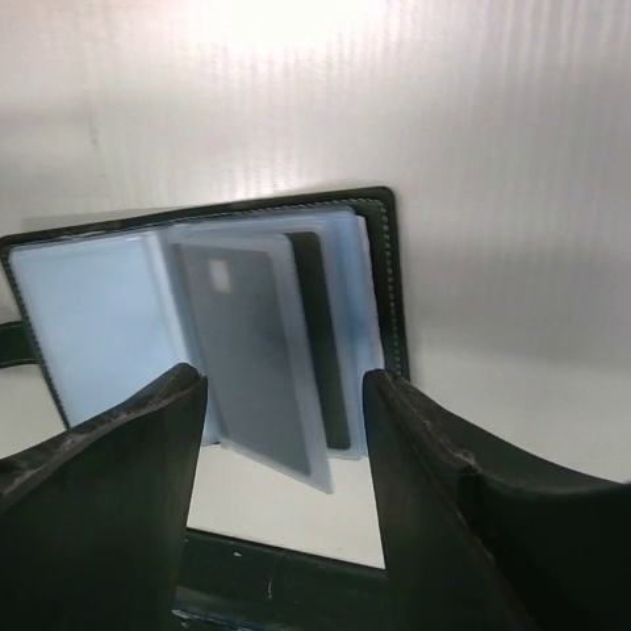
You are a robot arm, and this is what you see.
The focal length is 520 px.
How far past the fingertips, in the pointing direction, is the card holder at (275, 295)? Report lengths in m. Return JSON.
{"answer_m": 0.037}
